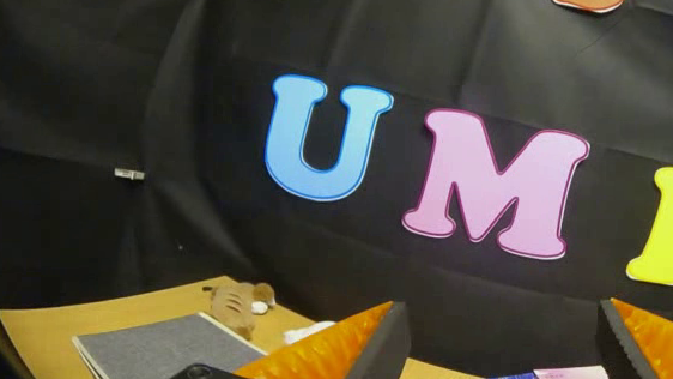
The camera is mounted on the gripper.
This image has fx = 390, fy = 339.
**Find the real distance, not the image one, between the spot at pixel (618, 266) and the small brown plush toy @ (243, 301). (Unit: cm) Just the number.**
86.4

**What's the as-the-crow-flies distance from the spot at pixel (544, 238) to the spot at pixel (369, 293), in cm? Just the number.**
44.3

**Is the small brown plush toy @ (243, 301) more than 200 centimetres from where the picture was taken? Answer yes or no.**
no

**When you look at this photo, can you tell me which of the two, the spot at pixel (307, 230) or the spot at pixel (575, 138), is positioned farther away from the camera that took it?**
spot at pixel (307, 230)

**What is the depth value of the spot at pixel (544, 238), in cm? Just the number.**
73.9

